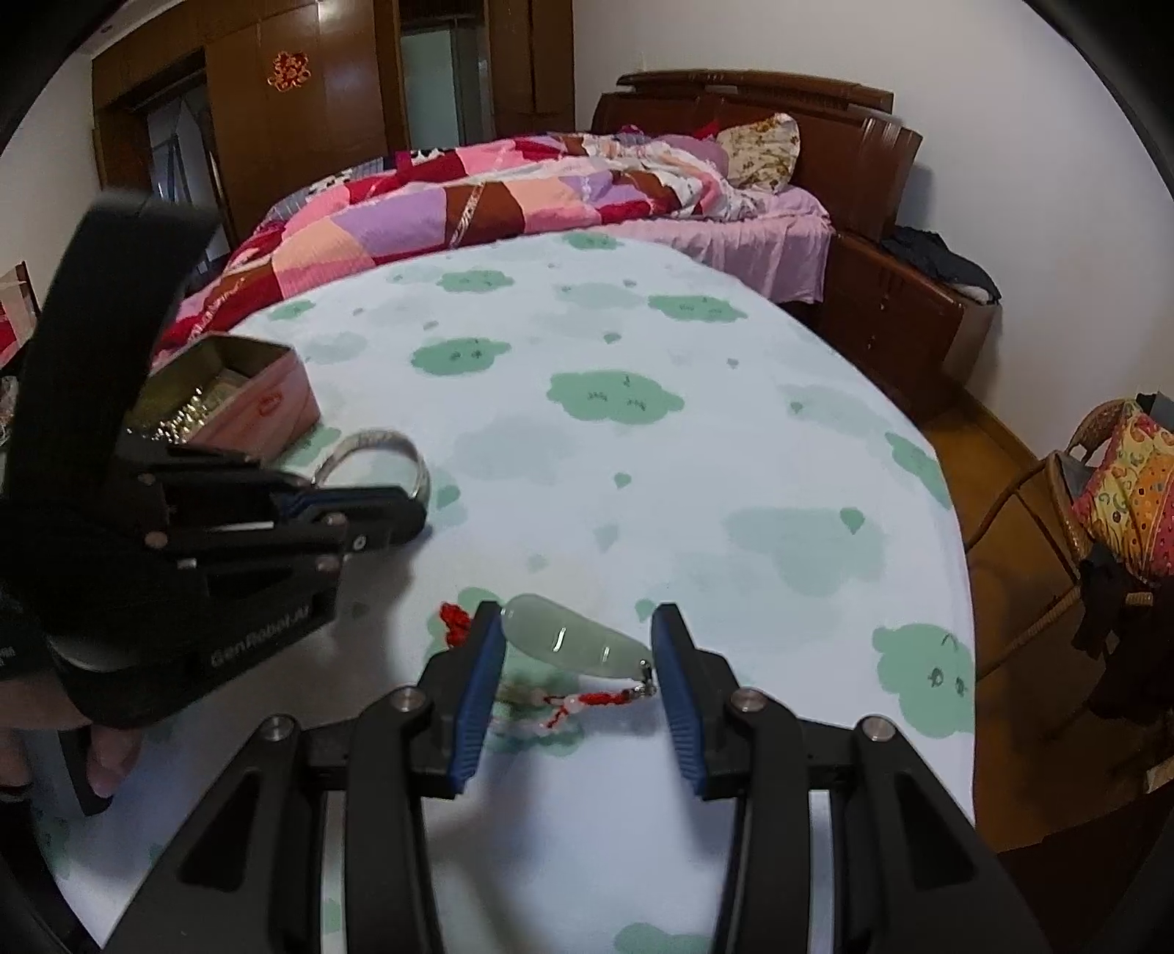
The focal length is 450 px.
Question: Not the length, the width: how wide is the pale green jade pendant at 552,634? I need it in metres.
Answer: My estimate is 0.015 metres.

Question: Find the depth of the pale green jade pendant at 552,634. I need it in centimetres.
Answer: 11.5 centimetres or so.

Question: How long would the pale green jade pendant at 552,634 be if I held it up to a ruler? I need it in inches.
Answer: 1.7 inches, roughly.

